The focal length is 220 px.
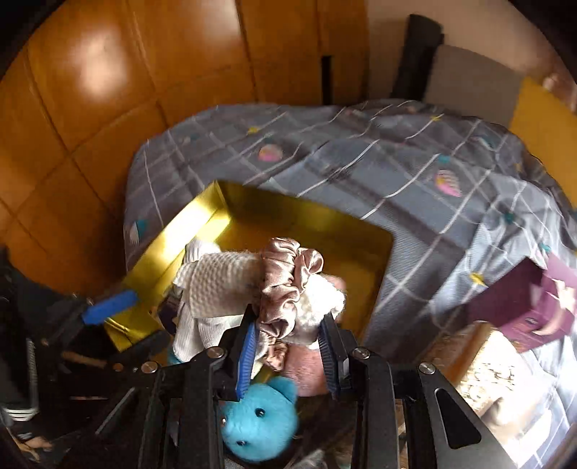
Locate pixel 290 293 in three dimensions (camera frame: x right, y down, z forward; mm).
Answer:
(2, 20, 104)

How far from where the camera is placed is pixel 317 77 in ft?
2.76

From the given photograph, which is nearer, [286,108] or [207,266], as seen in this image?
[207,266]

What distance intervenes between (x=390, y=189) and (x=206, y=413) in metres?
0.38

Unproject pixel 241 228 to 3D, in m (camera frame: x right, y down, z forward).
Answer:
(-0.068, -0.034, 0.324)

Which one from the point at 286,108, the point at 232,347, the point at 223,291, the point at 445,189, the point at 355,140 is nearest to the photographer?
the point at 232,347

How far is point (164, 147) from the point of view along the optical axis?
566 mm

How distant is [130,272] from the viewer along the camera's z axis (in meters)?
0.24

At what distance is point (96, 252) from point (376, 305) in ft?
3.49

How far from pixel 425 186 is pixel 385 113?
0.37 metres

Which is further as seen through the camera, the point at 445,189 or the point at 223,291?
the point at 445,189

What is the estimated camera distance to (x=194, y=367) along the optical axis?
0.218 ft

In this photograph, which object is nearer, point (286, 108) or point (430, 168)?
point (430, 168)

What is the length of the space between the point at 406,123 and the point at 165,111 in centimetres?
78.2

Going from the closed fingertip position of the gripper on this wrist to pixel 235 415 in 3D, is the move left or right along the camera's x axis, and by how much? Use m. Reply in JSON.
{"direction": "left", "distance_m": 0.038}

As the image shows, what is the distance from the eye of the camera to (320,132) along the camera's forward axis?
0.48 m

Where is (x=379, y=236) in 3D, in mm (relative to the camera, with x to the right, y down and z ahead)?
(107, -18, 239)

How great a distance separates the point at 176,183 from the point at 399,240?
1.454ft

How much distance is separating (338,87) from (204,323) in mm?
1226

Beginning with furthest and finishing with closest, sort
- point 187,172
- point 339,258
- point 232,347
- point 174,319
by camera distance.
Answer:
point 187,172 > point 339,258 > point 174,319 > point 232,347

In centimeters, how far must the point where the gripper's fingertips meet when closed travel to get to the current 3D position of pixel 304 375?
8.2

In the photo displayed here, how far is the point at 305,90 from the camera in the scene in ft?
2.85

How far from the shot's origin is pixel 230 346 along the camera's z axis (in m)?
0.08

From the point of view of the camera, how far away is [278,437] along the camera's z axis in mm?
127

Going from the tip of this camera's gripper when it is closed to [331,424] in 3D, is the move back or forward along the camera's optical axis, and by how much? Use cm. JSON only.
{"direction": "forward", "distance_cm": 3.5}

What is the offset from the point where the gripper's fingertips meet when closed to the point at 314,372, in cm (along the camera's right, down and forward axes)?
(2.2, 6.7, 4.1)

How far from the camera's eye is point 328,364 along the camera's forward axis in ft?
0.27
